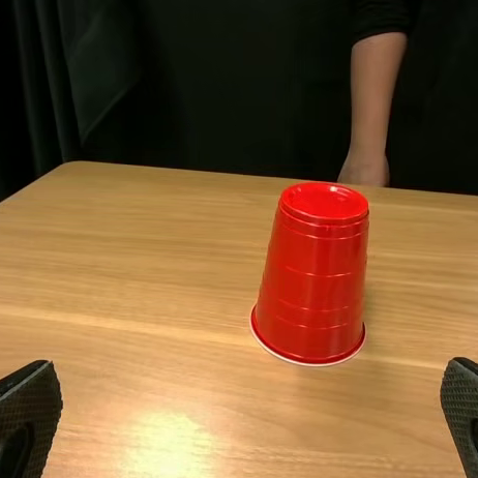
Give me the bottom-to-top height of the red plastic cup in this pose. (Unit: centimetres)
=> 11.2 centimetres
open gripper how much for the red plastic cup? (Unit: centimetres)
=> 7.1 centimetres
